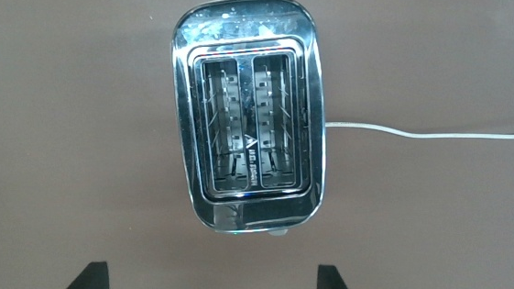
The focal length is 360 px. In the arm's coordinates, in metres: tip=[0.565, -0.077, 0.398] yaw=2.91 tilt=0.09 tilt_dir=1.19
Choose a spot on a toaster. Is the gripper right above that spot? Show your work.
Toaster: pixel (246, 138)
Where the gripper would land: (230, 155)
Gap right in the image ≈ 0.019 m
Gap up in the image ≈ 0.020 m
Image right, in the arm's axes = (cos(yaw), sin(yaw)) = (cos(2.91), sin(2.91)) = (-0.973, 0.230)
Image up, in the arm's axes = (-sin(yaw), cos(yaw)) = (-0.230, -0.973)
Move = gap right · image right + gap up · image up = 0.019 · (-0.973, 0.230) + 0.020 · (-0.230, -0.973) = (-0.023, -0.015) m
Goal = tip + move = (0.565, -0.077) + (-0.023, -0.015) = (0.542, -0.092) m
Distance to move = √((-0.023)² + (-0.015)²) = 0.027 m
Lined up (within 0.02 m)? 0.027 ≥ 0.02, so no
